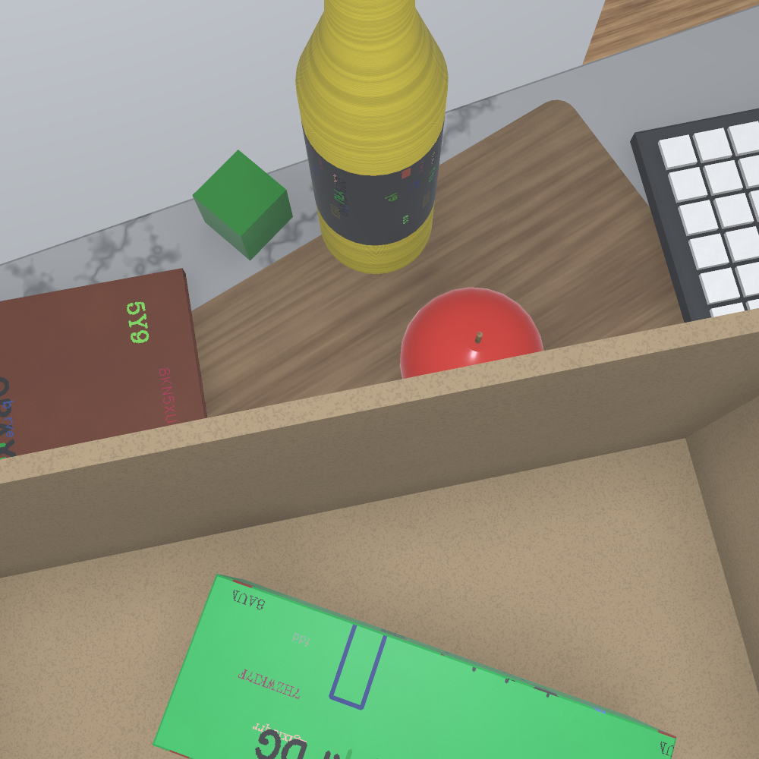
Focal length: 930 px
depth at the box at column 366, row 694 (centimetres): 36.9
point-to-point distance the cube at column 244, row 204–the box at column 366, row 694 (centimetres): 24.2
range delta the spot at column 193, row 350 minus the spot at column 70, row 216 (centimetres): -53.7
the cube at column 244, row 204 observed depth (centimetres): 46.7
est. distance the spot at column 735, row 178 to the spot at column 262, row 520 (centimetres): 29.8
